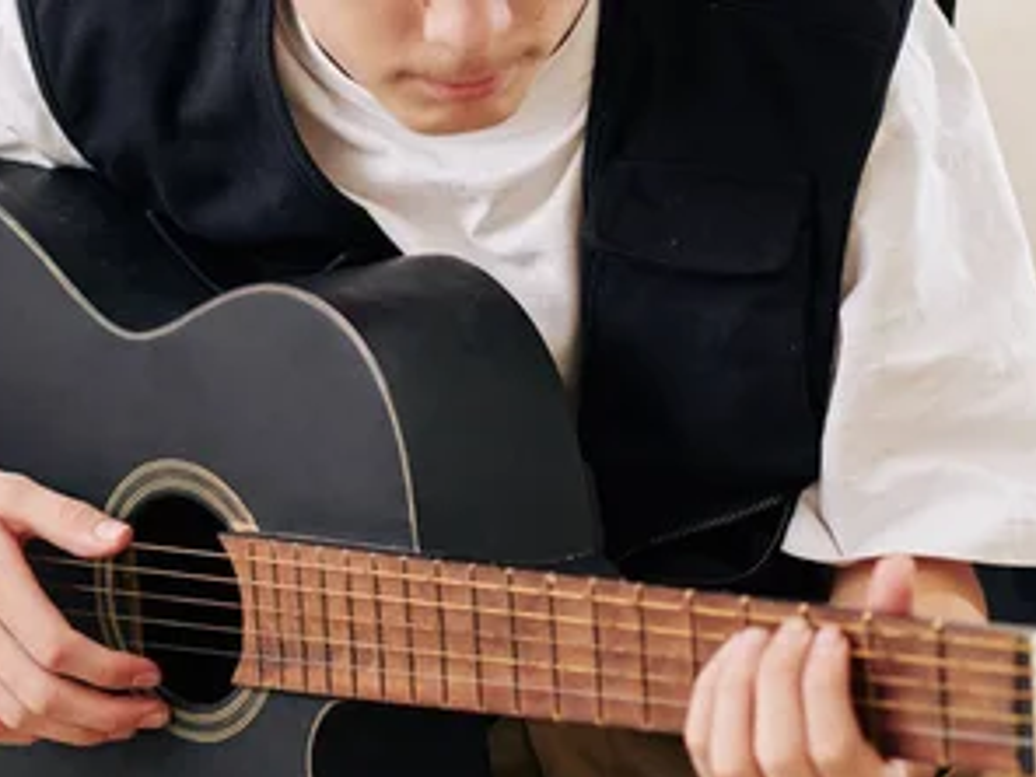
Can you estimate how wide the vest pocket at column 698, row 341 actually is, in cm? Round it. 13 cm
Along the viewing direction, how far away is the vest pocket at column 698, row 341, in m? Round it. 2.36 m
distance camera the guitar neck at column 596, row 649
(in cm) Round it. 216 cm
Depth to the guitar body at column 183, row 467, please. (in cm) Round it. 236 cm
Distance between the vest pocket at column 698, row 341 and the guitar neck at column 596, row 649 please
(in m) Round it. 0.27 m
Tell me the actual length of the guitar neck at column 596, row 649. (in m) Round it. 0.41 m
